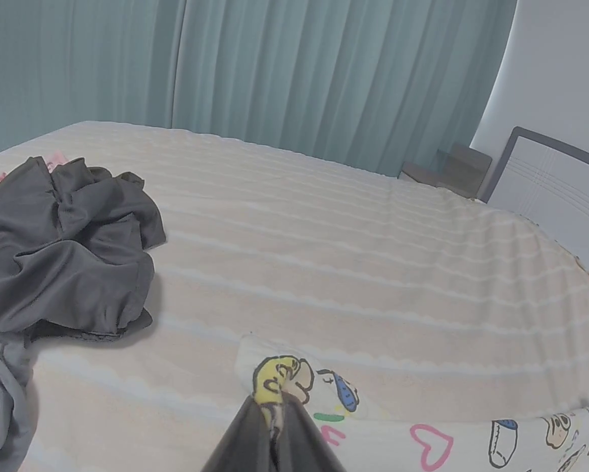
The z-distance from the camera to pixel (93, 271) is 17.2 centimetres.
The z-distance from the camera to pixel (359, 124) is 135.1 centimetres.
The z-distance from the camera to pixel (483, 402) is 22.8 centimetres.
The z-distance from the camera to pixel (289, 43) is 112.1 centimetres.
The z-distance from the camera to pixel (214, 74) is 115.3 centimetres.
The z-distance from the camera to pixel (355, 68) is 120.9 centimetres.
